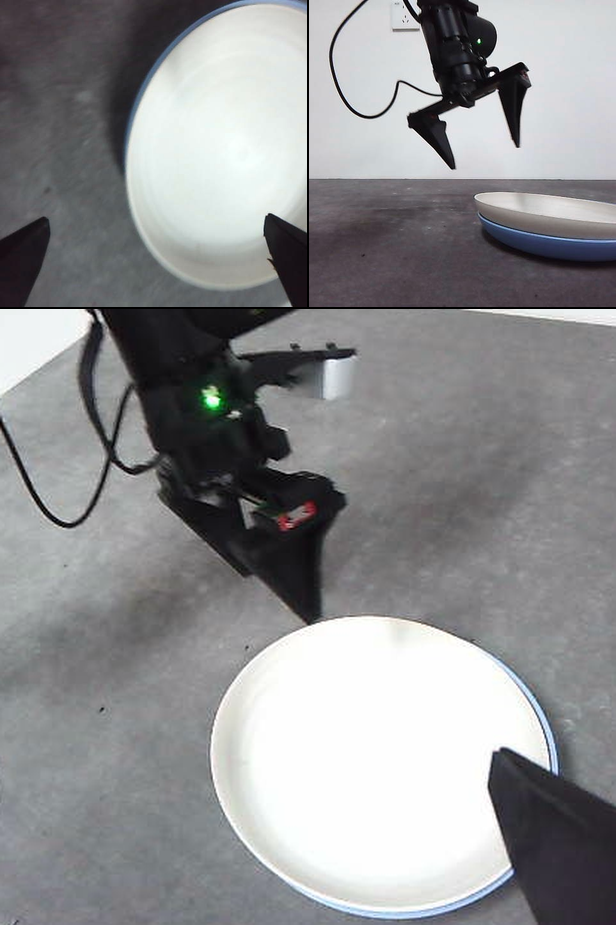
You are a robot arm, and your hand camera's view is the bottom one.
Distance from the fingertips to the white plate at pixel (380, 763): 32.8 cm.
